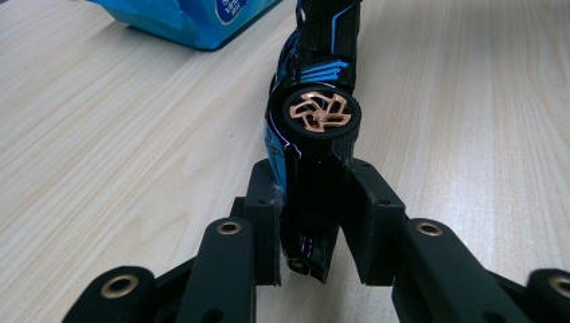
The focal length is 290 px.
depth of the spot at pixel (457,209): 12.9 centimetres
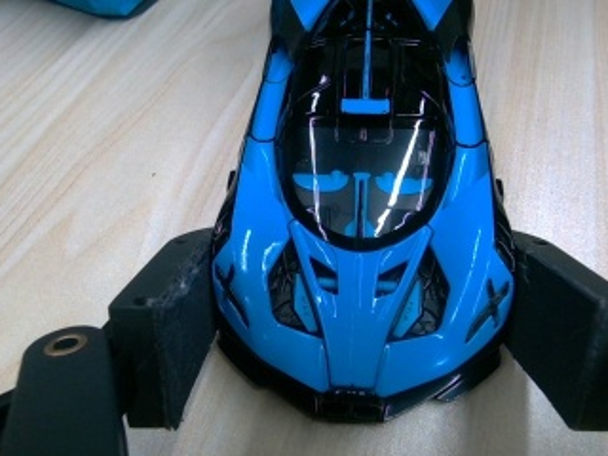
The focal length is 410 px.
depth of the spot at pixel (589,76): 14.4 centimetres
